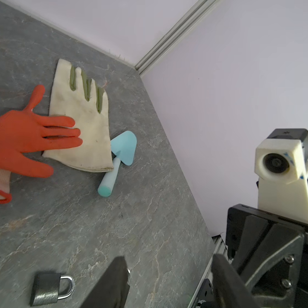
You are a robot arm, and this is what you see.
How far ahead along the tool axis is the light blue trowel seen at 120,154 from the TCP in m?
0.345 m

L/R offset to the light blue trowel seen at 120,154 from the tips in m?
0.104 m left

